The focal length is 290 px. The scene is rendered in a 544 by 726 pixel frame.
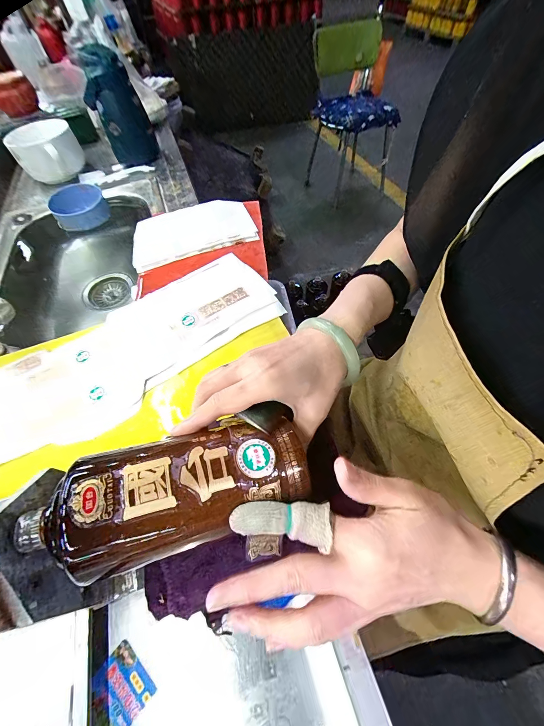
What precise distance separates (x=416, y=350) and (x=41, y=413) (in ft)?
1.401

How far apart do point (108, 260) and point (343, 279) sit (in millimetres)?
807

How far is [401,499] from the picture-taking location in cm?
19.1

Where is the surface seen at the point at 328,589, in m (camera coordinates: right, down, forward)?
(0.035, 0.140, 0.176)

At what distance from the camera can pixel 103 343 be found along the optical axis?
0.403 m

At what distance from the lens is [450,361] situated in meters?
0.184

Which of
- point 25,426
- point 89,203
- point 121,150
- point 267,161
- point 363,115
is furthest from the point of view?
point 267,161

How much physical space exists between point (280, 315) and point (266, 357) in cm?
18.7

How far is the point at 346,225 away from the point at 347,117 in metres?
0.562

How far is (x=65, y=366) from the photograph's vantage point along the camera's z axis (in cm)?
39.0

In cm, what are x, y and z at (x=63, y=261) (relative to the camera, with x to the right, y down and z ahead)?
(-45.0, -21.9, 61.8)

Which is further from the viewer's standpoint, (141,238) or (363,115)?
(363,115)

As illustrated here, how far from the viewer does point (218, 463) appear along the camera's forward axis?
0.647ft

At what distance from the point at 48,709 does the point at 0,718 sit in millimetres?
37

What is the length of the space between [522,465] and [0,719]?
0.407 metres

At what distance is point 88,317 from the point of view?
0.568 metres

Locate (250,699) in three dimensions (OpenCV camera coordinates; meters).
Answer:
(-0.016, 0.255, 0.217)

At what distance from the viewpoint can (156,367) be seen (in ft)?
1.235

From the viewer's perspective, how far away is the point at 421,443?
0.310 m

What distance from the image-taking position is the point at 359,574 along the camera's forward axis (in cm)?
17.7

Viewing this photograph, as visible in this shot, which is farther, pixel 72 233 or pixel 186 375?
pixel 72 233

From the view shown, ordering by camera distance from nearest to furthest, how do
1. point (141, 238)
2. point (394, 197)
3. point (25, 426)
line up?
1. point (25, 426)
2. point (141, 238)
3. point (394, 197)

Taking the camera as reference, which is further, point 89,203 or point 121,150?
point 121,150
